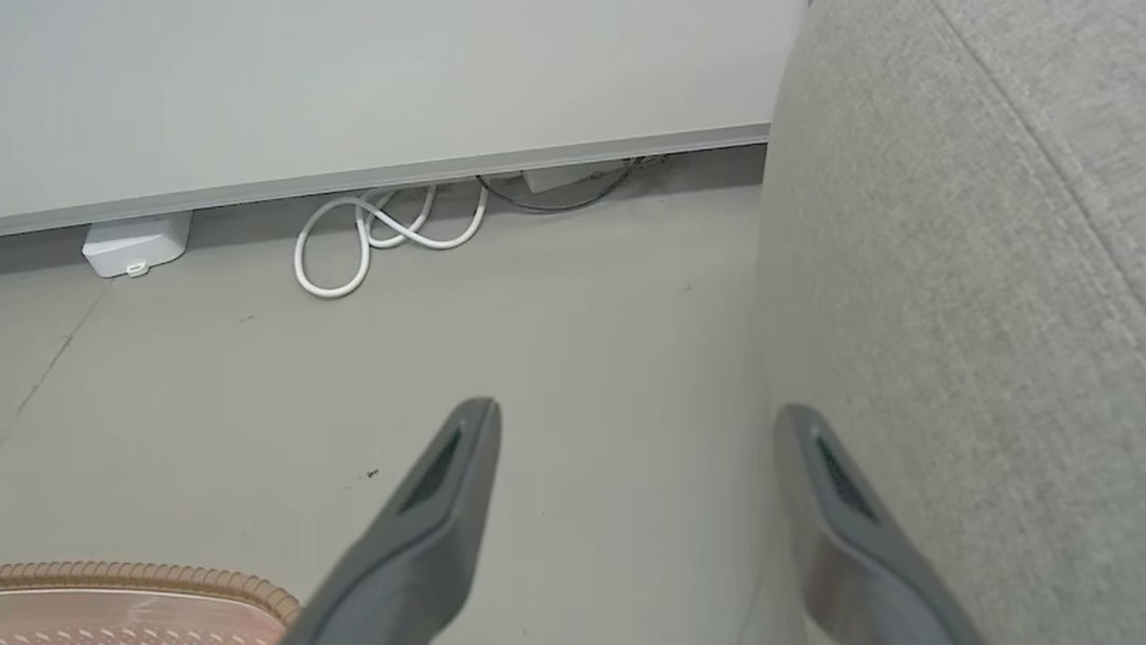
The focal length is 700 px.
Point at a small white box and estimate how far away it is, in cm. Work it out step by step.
Pixel: (135, 245)
Endpoints: (83, 254), (187, 240)
Span in the image = sqrt((187 - 83)^2 + (254 - 240)^2) = 105 px
True span ≈ 10.1 cm
Distance from the camera = focal length * true span / span in the image = 700 * 10.1 / 105 = 67.3 cm
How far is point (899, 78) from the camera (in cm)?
21.6
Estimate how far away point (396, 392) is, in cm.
57.4
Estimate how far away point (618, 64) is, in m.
0.594
